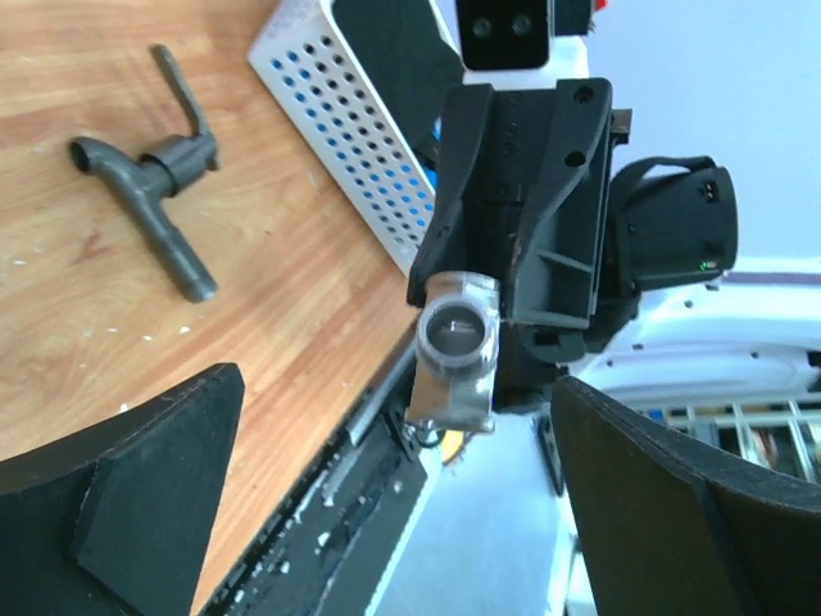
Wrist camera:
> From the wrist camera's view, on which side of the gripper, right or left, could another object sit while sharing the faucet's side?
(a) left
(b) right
(a)
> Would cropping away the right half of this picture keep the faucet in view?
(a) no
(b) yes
(b)
